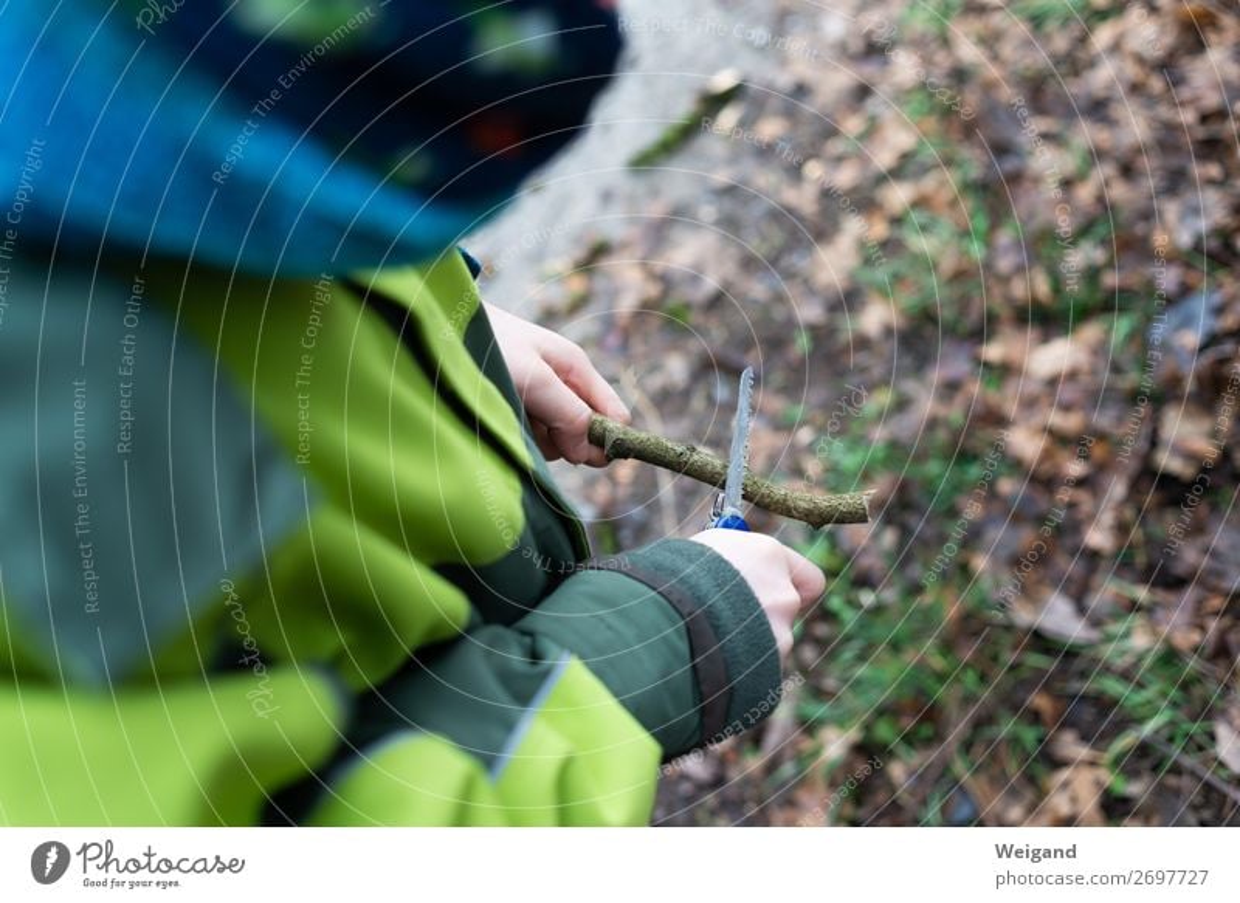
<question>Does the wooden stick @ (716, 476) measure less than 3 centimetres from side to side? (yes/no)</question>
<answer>yes</answer>
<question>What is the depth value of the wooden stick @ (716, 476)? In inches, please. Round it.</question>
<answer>29 inches</answer>
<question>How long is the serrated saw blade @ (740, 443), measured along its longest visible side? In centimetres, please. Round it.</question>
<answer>7 centimetres</answer>
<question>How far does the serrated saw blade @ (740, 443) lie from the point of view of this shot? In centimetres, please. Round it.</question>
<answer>71 centimetres</answer>
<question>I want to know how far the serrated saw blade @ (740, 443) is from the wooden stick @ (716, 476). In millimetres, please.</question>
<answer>29 millimetres</answer>
